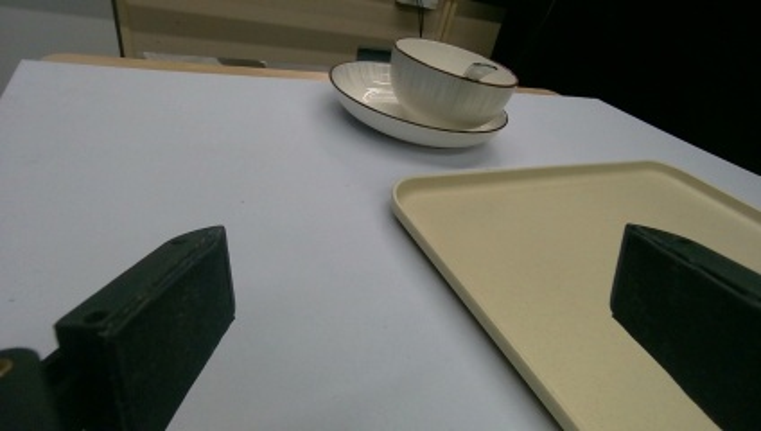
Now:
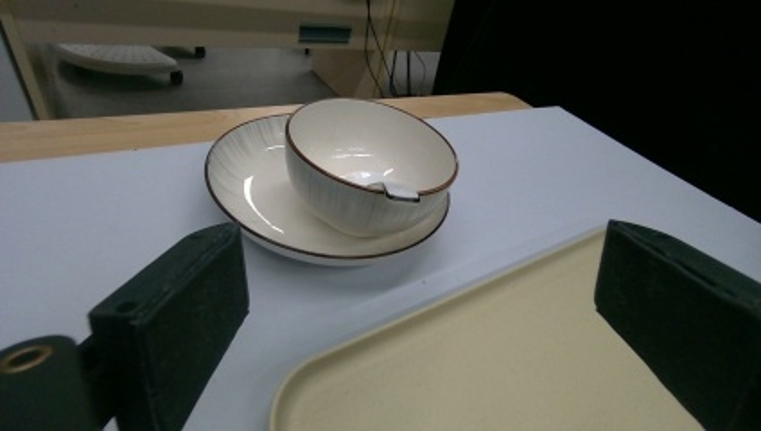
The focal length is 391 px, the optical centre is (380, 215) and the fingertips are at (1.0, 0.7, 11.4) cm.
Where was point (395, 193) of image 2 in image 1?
[476, 80]
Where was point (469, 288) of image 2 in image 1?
[524, 168]
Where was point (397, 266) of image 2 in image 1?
[466, 159]
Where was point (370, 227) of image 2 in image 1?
[453, 112]
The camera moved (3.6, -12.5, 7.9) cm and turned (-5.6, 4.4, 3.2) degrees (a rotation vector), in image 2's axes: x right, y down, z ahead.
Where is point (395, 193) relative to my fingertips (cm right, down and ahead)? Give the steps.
In image 1: (476, 80)
Lens distortion: small
With the camera's turn undone = (476, 80) rotated by (5.6, -4.4, -3.2) degrees = (439, 34)
Parallax in y = 34 - 193 = -159 px
Pixels from centre = 34 - 215 = -181 px
Depth = (focal length × move down - pixels from centre × move ahead) / parallax = (391 × (-12.5) - (-181) × 7.9) / (-159) = (-4887.5 - (-1429.9)) / (-159) = -3457.6 / (-159) = 21.7 cm
Right of the camera = (x - centre x) × depth / focal length = (395 - 380) × 21.7 / 391 = 0.8 cm
Down from the camera = (y - centre y) × depth / focal length = (193 - 215) × 21.7 / 391 = -1.2 cm
Offset = (right, down, depth) - fingertips = (0.8, -1.2, 21.7) - (1.0, 0.7, 11.4) = (-0.2, -1.9, 10.3) cm
Is that point where the fingertips would close? no
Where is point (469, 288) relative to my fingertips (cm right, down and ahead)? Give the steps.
In image 1: (524, 168)
Lens distortion: small
With the camera's turn undone = (524, 168) rotated by (5.6, -4.4, -3.2) degrees = (489, 123)
Parallax in y = 123 - 288 = -165 px
Pixels from centre = 123 - 215 = -92 px
Depth = (focal length × move down - pixels from centre × move ahead) / parallax = (391 × (-12.5) - (-92) × 7.9) / (-165) = (-4887.5 - (-726.8)) / (-165) = -4160.7 / (-165) = 25.2 cm
Right of the camera = (x - centre x) × depth / focal length = (469 - 380) × 25.2 / 391 = 5.7 cm
Down from the camera = (y - centre y) × depth / focal length = (288 - 215) × 25.2 / 391 = 4.7 cm
Offset = (right, down, depth) - fingertips = (5.7, 4.7, 25.2) - (1.0, 0.7, 11.4) = (4.7, 4.0, 13.8) cm
Is that point where the fingertips would close? no
